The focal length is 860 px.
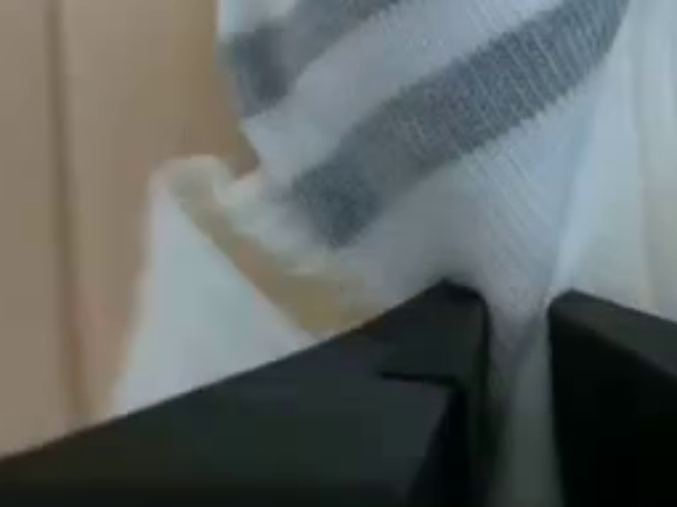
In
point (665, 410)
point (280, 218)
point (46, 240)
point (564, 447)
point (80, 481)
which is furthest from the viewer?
point (46, 240)

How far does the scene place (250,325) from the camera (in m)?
0.121

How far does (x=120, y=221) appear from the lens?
0.139m

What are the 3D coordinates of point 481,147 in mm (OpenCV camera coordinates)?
(17, -13, 101)

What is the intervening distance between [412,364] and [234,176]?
0.064 metres

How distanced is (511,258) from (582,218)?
0.034ft

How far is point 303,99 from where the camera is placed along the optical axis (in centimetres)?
11.3

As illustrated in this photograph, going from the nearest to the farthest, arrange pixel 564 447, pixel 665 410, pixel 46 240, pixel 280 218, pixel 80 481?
pixel 80 481 → pixel 665 410 → pixel 564 447 → pixel 280 218 → pixel 46 240

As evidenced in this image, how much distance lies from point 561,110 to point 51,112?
80mm

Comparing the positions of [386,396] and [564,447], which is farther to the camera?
[564,447]

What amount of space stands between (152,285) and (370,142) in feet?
0.148

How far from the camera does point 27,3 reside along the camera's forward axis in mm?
134

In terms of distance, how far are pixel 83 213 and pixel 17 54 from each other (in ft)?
0.087

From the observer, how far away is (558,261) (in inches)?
3.91

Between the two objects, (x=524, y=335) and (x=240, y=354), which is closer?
(x=524, y=335)

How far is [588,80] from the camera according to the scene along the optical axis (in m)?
0.101

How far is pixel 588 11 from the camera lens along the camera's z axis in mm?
100

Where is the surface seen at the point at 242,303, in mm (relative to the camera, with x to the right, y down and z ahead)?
(-13, 7, 122)

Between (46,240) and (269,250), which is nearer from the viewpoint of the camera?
(269,250)

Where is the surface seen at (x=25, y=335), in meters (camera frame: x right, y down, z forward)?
(-0.049, 0.012, 0.143)

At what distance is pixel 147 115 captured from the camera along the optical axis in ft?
0.446

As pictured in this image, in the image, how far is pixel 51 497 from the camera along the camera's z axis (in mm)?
38
